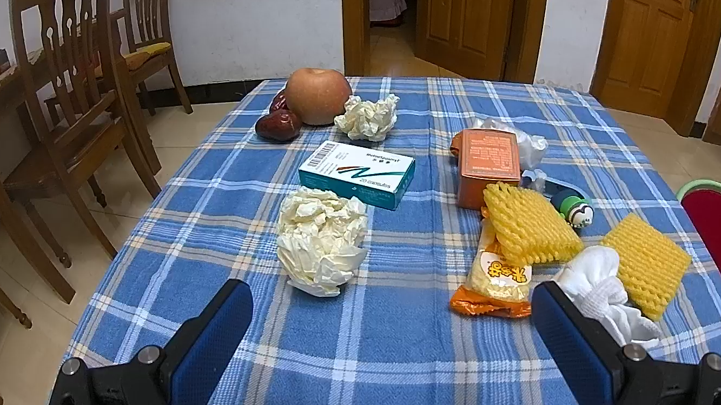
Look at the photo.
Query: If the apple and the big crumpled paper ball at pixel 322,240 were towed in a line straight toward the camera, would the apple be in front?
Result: no
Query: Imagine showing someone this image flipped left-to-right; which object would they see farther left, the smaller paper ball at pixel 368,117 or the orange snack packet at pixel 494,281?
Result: the orange snack packet
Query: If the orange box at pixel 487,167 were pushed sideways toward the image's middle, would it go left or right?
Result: left
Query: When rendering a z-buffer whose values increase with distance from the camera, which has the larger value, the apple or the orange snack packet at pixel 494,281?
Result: the apple
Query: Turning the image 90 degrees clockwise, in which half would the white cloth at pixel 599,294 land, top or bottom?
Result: bottom
